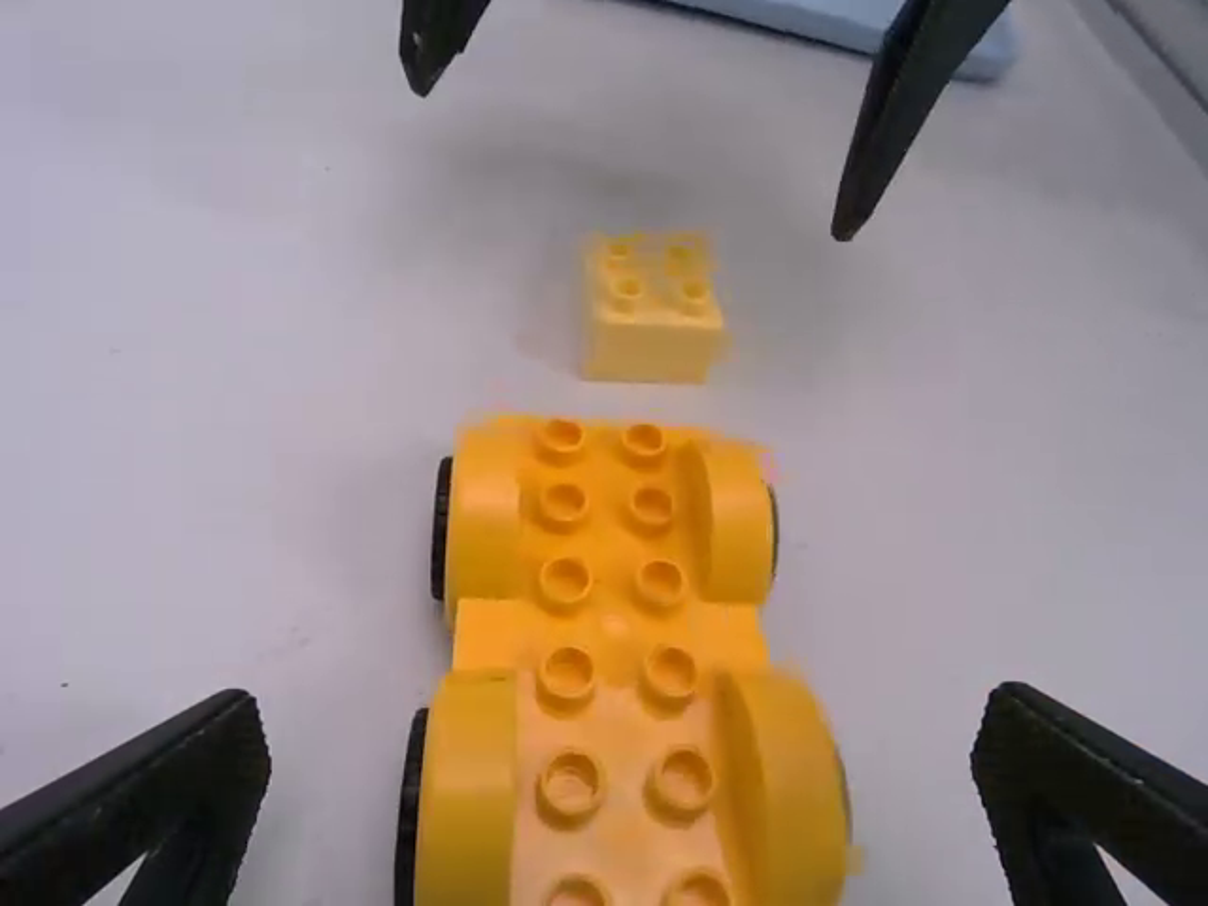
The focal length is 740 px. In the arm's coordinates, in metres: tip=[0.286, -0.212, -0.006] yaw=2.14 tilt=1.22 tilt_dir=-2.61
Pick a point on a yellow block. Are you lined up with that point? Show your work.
Yellow block: at (661, 769)
Going straight down, the gripper lands at: (615, 765)
Offset right in the image ≈ 0.007 m
Offset up in the image ≈ -0.001 m
Image right, in the arm's axes = (cos(yaw), sin(yaw)) = (cos(2.14), sin(2.14)) = (-0.539, 0.842)
Image up, in the arm's axes = (-sin(yaw), cos(yaw)) = (-0.842, -0.539)
Move = offset right · image right + offset up · image up = 0.007 · (-0.539, 0.842) + (-0.001) · (-0.842, -0.539) = (-0.003, 0.006) m
Target = tip + move = (0.286, -0.212) + (-0.003, 0.006) = (0.283, -0.206) m
Length of the move = √((-0.003)² + 0.006²) = 0.007 m
Lined up (within 0.02 m)? 0.007 < 0.02, so yes
